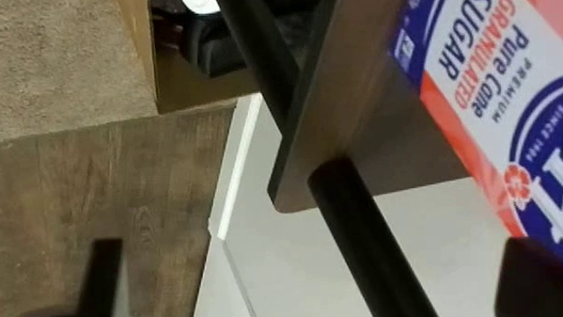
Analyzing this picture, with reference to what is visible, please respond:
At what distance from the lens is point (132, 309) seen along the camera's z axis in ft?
6.880

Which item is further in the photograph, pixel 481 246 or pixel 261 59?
pixel 481 246

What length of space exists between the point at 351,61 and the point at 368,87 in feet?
0.083

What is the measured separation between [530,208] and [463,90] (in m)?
0.055

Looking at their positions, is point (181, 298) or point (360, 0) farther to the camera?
point (181, 298)

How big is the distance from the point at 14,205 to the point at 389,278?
4.235 ft

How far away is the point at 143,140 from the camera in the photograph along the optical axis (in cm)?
148.0

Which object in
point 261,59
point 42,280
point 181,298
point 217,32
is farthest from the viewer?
point 181,298

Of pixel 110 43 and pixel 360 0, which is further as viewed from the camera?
pixel 110 43

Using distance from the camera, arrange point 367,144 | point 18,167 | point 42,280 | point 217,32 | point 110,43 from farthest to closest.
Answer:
point 42,280 > point 18,167 > point 110,43 > point 217,32 > point 367,144

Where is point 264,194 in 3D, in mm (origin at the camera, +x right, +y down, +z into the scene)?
(-39, 78, 1508)

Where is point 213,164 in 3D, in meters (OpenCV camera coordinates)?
(-0.164, 0.014, 1.652)

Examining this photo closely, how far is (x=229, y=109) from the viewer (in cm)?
152.3

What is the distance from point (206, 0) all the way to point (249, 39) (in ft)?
1.498

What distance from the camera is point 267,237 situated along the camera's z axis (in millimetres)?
1527

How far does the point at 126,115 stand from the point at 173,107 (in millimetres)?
427

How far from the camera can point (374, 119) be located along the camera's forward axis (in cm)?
38.5

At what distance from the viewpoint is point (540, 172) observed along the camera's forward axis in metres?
0.257

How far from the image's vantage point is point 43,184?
4.799 ft

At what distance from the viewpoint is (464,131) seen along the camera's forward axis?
0.296 metres

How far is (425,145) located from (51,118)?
1.047 m

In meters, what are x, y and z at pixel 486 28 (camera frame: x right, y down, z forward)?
(0.074, -0.047, 0.269)

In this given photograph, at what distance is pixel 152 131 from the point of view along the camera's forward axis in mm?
1470
